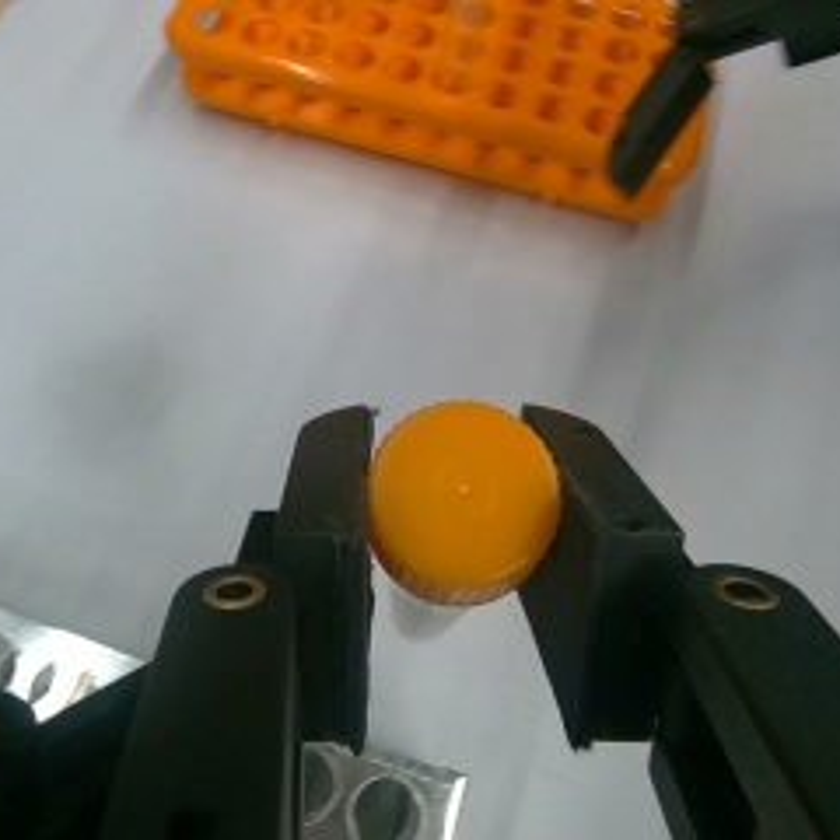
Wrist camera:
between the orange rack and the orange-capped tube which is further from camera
The orange rack.
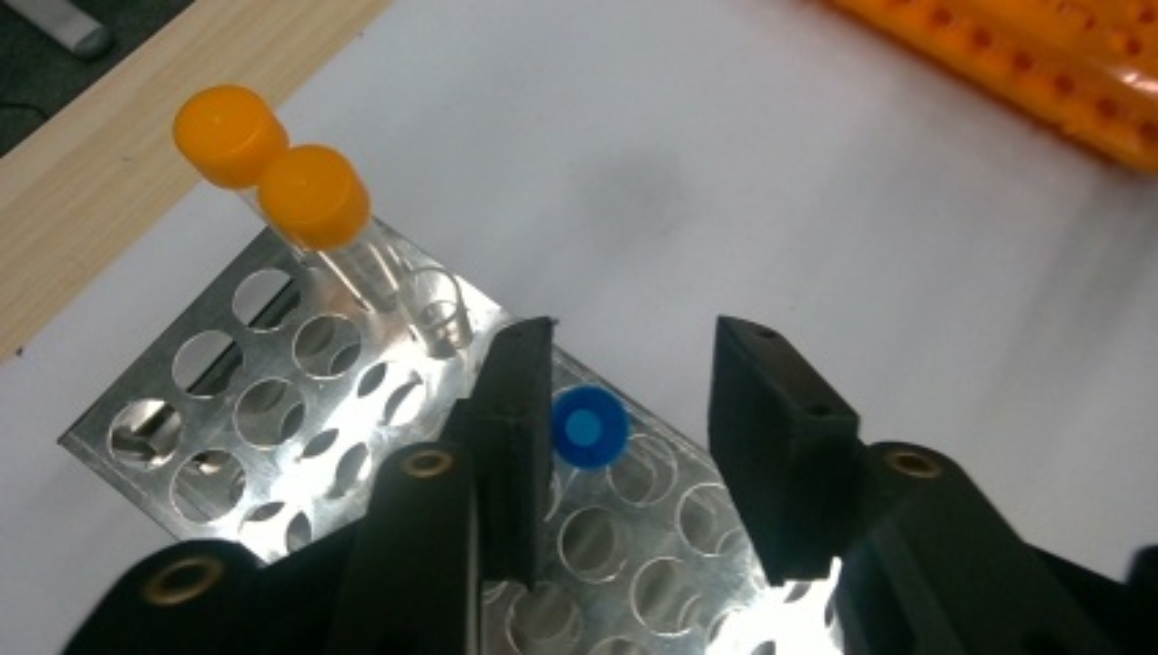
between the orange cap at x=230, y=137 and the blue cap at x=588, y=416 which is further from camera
The orange cap.
